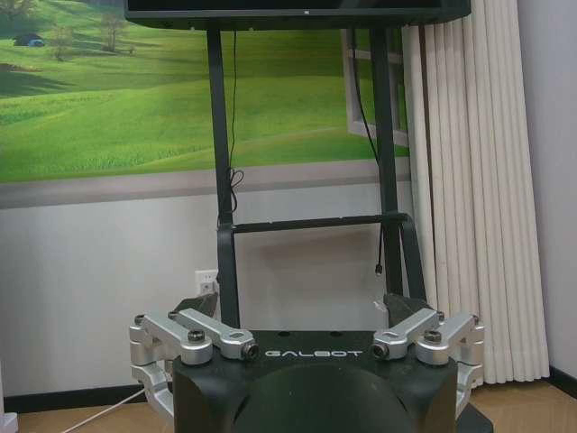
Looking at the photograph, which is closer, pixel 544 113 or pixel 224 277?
pixel 224 277

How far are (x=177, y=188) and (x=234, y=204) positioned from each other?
0.23 m

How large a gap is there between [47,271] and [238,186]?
27.66 inches

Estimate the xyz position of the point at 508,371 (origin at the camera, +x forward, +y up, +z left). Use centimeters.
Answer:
(110.9, -48.0, -71.3)

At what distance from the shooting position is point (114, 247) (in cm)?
118.8

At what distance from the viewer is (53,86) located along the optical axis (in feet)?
3.81

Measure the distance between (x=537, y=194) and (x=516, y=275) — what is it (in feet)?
0.90

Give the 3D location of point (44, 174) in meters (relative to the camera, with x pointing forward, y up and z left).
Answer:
(1.167, 0.151, 0.799)

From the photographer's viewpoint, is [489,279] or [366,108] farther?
[366,108]

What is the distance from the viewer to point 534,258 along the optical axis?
43.73 inches

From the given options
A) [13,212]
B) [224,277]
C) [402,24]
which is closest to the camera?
[224,277]

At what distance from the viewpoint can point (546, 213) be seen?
110.1 centimetres

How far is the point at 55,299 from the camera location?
1182 millimetres

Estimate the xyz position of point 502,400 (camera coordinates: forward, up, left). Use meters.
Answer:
(1.060, -0.549, -0.663)

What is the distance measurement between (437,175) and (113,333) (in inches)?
46.82

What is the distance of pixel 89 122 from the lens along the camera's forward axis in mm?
1171

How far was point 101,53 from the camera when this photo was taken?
116.8cm

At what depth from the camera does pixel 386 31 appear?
111.5 centimetres

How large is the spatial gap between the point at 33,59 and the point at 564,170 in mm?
1702

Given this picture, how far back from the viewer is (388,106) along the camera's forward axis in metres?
1.10

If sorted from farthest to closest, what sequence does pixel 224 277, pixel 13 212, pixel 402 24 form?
pixel 13 212, pixel 402 24, pixel 224 277

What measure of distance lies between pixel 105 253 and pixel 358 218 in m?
0.85
